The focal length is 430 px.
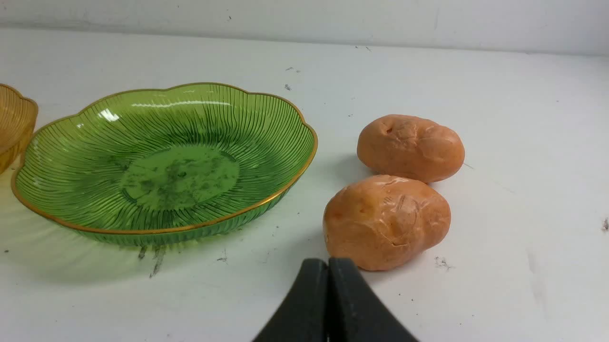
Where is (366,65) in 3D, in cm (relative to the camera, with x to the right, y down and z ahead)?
(8.1, -17.3, 66.0)

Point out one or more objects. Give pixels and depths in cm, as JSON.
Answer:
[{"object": "green plate", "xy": [164, 161], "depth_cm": 42.2}]

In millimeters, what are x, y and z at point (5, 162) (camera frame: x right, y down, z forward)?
(-271, -14, 380)

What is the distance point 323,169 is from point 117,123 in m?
0.211

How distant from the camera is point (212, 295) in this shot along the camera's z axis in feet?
0.959

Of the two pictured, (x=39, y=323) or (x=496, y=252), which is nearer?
(x=39, y=323)

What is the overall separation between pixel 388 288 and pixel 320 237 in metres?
0.068

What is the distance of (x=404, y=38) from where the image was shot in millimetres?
730

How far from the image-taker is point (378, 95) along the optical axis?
569 mm

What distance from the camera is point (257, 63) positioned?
652 millimetres

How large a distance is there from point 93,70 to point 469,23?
58.1 cm

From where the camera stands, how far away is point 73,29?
0.765m

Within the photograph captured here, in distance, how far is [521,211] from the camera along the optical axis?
0.377m

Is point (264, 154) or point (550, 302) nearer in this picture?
point (550, 302)

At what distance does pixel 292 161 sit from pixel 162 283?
153 mm

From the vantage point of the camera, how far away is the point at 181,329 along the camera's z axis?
10.64 inches

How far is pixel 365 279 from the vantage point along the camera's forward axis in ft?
1.006

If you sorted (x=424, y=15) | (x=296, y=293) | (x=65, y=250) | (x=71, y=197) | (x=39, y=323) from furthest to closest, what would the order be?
1. (x=424, y=15)
2. (x=71, y=197)
3. (x=65, y=250)
4. (x=39, y=323)
5. (x=296, y=293)
